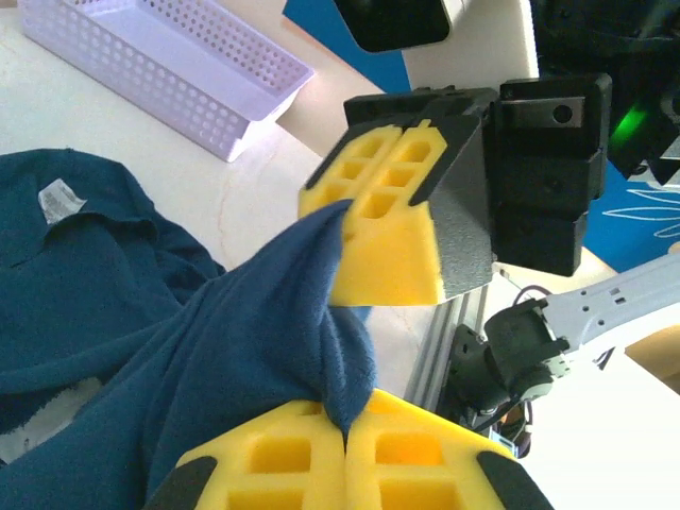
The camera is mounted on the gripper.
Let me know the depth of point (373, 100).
17.0 centimeters from the camera.

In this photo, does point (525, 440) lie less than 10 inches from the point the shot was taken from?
no

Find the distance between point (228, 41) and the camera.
70.5 centimeters from the camera.

